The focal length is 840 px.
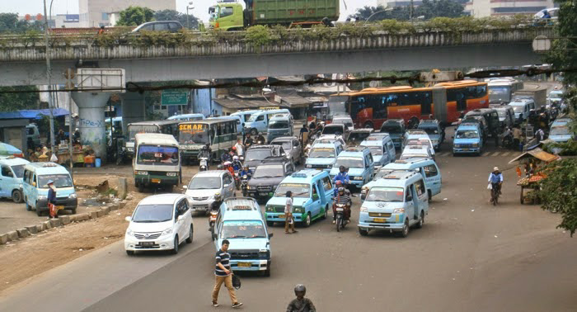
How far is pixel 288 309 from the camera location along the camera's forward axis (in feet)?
46.4

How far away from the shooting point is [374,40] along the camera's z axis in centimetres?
4775

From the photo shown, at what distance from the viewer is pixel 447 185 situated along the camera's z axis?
3978cm

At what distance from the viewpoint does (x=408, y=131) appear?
48.4 meters

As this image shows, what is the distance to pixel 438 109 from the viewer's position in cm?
6456

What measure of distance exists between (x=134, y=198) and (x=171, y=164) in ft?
7.88

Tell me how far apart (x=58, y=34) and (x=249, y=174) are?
16.3m

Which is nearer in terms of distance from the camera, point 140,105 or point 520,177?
point 520,177

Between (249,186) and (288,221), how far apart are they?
6886 mm

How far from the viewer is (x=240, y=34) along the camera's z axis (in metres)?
46.7

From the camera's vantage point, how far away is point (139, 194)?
3866 cm

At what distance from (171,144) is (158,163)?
3.51ft

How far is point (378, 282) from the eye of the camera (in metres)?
20.8

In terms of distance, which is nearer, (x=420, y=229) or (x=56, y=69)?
(x=420, y=229)

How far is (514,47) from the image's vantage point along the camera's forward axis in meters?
48.8

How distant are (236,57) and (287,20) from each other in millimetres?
4960

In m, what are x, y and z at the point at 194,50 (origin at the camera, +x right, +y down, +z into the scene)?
(-5.22, -5.81, 46.59)

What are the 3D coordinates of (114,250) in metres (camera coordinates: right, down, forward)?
(-5.26, 2.86, 25.53)

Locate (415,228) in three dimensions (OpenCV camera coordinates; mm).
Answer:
(4352, 2465, 28781)

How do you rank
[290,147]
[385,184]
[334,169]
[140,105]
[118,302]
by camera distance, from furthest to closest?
[140,105] > [290,147] > [334,169] > [385,184] > [118,302]

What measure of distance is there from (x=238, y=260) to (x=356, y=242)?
615cm

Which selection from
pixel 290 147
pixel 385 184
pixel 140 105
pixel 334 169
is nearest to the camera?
pixel 385 184
